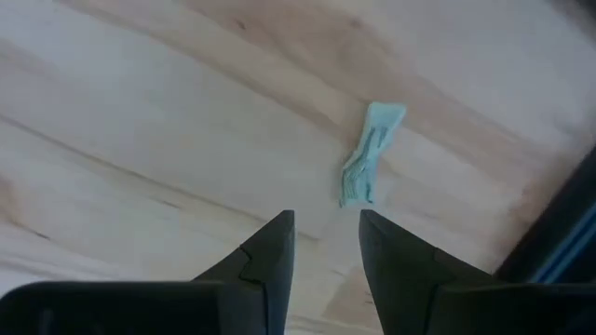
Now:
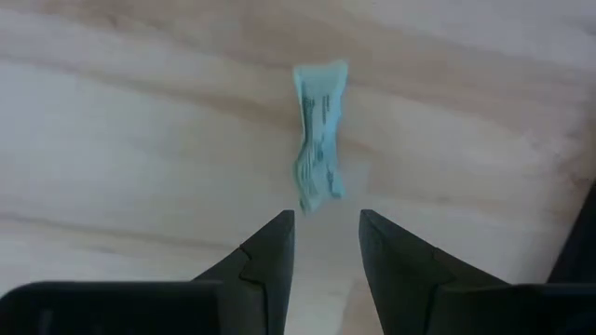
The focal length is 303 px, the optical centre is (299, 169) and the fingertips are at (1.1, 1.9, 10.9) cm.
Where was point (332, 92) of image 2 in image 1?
[390, 126]
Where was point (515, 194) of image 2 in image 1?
[480, 224]
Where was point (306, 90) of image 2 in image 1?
[373, 121]
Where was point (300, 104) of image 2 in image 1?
[365, 129]
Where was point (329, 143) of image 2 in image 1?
[373, 162]
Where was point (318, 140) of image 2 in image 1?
[370, 158]
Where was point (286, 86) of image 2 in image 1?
[355, 111]
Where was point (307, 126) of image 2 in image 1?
[366, 147]
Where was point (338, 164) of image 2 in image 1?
[375, 178]
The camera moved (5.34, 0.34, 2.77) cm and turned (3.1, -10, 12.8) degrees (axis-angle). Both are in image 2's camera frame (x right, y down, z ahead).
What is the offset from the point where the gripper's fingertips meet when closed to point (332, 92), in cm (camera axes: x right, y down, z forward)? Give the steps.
Match in image 1: (390, 126)
Lens distortion: small
Without the rotation = (390, 126) rotated by (-3.1, 10, -12.8) degrees = (439, 114)
Disparity in x = 439 − 332 = 107 px
Pixels from centre = 439 − 299 = 140 px
Depth = (focal length × move right − pixels from centre × move ahead) / disparity = (303 × 5.34 − 140 × 2.77) / 107 = (1618.02 − 387.8) / 107 = 1230.22 / 107 = 11.5 cm
Right of the camera = (x − centre x) × depth / focal length = (332 − 299) × 11.5 / 303 = 1.3 cm
Down from the camera = (y − centre y) × depth / focal length = (92 − 169) × 11.5 / 303 = -2.9 cm
From the fingertips = (right, down, depth) − fingertips = (1.3, -2.9, 11.5) − (1.1, 1.9, 10.9) = (0.2, -4.8, 0.6) cm
Between the fingers? no
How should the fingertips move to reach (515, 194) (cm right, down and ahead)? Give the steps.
Match in image 1: (480, 224)
Lens distortion: small
Without the rotation = (480, 224) rotated by (-3.1, 10, -12.8) degrees = (574, 196)
Disparity in x = 574 − 515 = 59 px
Pixels from centre = 574 − 299 = 275 px
Depth = (focal length × move right − pixels from centre × move ahead) / disparity = (303 × 5.34 − 275 × 2.77) / 59 = (1618.02 − 761.75) / 59 = 856.27 / 59 = 14.5 cm
Right of the camera ≈ 10.5 cm
Down from the camera ≈ 1.2 cm
From the fingertips = (right, down, depth) − fingertips = (10.5, 1.2, 14.5) − (1.1, 1.9, 10.9) = (9.4, -0.7, 3.6) cm
Between the fingers? no
